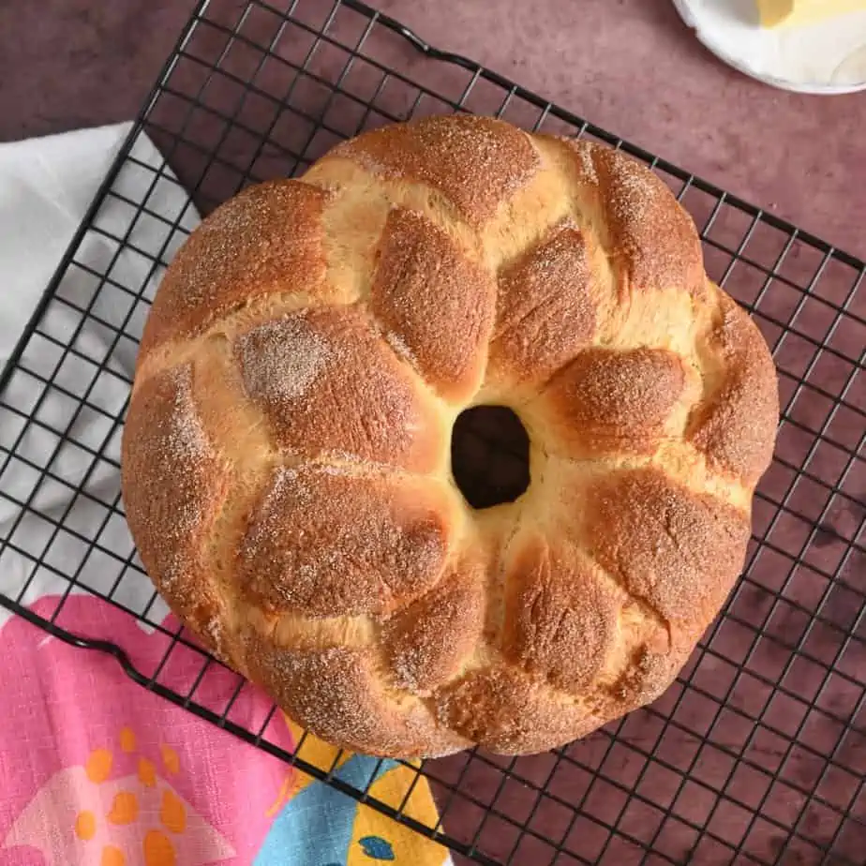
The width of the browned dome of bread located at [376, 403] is 10 in.
